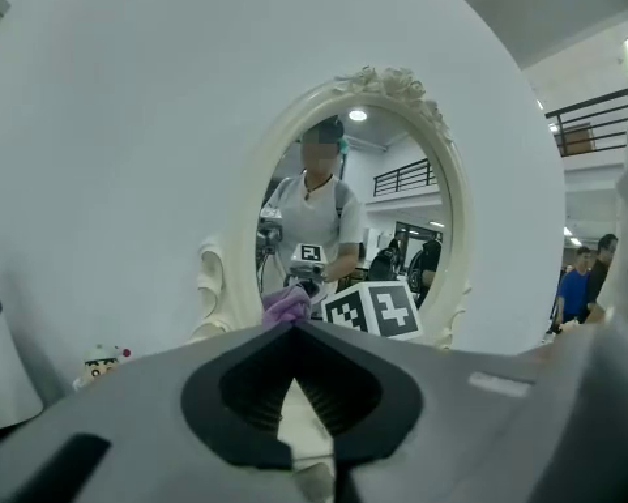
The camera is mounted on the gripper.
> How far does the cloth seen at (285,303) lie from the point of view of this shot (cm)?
33.2 cm
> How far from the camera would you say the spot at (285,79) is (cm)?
27.1 cm
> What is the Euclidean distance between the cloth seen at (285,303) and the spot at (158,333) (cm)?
23.8 cm
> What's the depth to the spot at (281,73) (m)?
0.267 m
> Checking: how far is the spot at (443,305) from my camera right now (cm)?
46.1 cm
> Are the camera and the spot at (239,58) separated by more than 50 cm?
no
